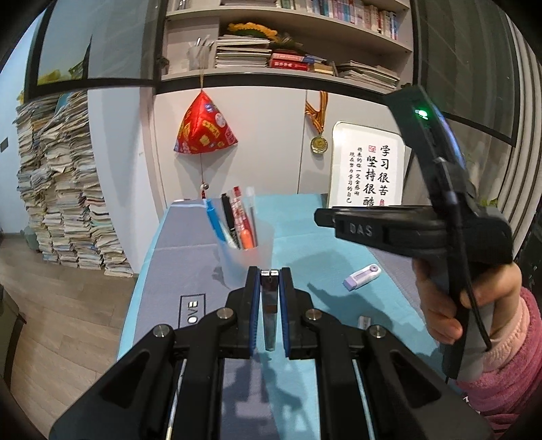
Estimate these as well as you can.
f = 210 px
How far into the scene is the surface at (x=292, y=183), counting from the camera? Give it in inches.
30.8 inches.
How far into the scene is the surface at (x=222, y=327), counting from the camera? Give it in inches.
2.8 inches.
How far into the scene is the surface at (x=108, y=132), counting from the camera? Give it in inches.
19.2 inches.
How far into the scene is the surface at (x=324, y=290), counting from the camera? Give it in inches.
12.0 inches.
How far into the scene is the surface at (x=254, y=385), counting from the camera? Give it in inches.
7.0 inches.
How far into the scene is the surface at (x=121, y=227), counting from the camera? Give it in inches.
27.1 inches.
